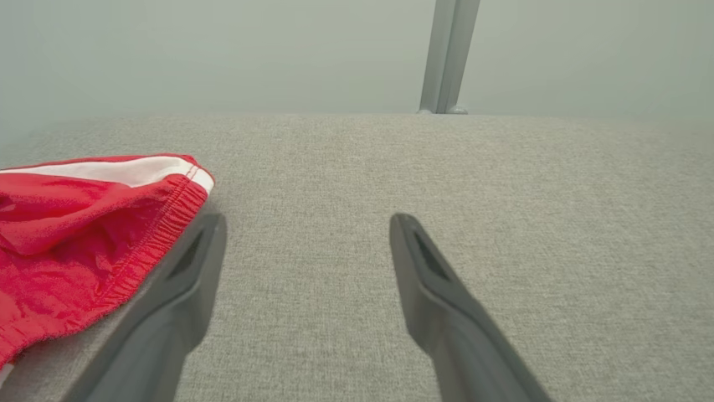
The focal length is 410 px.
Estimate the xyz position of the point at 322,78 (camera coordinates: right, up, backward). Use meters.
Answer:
(-0.061, 0.217, -0.725)

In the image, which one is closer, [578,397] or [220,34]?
[578,397]

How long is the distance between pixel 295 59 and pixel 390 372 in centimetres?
61.4

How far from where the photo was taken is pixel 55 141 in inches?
14.38

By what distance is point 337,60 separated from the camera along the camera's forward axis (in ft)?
2.325

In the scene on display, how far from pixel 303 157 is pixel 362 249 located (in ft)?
0.393

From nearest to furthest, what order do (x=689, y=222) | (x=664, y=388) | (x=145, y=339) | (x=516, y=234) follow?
(x=145, y=339) → (x=664, y=388) → (x=516, y=234) → (x=689, y=222)

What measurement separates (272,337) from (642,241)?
9.26 inches

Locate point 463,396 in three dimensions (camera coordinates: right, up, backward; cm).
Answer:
(1.7, -3.2, -7.0)

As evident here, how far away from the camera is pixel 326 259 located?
0.242m

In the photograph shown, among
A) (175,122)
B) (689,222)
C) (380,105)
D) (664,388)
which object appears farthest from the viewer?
(380,105)

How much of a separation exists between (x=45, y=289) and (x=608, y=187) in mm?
380

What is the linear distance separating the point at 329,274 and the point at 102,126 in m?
0.322

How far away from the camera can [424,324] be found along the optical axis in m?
0.085

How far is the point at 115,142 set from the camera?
356 mm

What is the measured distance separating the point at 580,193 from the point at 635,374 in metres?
0.147

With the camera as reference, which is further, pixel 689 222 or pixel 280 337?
pixel 689 222

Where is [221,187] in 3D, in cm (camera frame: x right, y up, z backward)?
(-10.1, 1.0, -29.5)

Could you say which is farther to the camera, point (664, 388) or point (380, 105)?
point (380, 105)

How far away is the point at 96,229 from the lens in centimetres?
22.2

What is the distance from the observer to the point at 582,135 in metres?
0.417

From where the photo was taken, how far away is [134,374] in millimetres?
60

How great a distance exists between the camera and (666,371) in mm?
204
